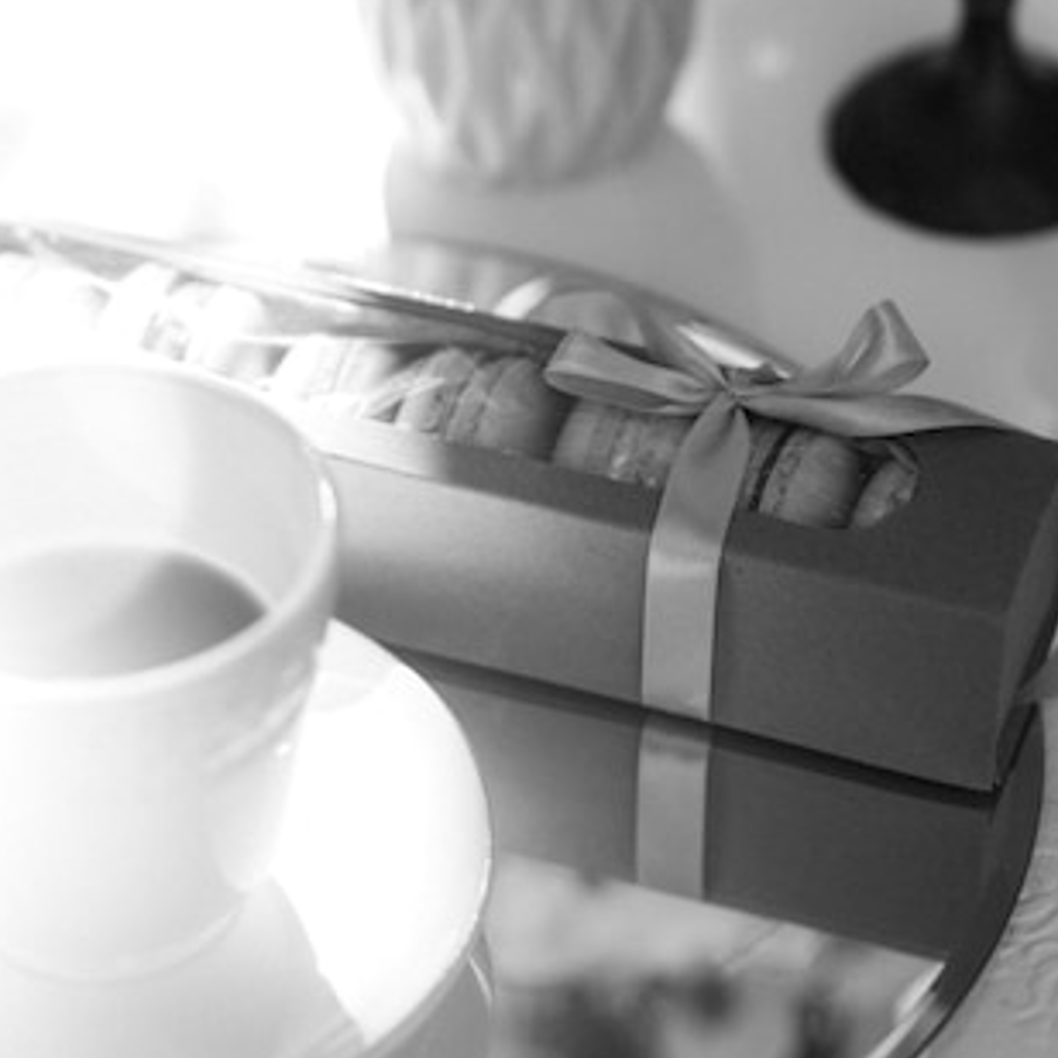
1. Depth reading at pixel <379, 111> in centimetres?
114.0
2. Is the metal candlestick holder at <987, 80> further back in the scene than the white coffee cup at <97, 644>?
Yes
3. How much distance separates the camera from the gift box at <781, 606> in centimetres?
91.5
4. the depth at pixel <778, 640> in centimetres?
92.2
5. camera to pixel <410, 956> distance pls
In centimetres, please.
87.9
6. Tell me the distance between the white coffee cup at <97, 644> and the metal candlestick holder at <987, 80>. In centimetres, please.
31.8
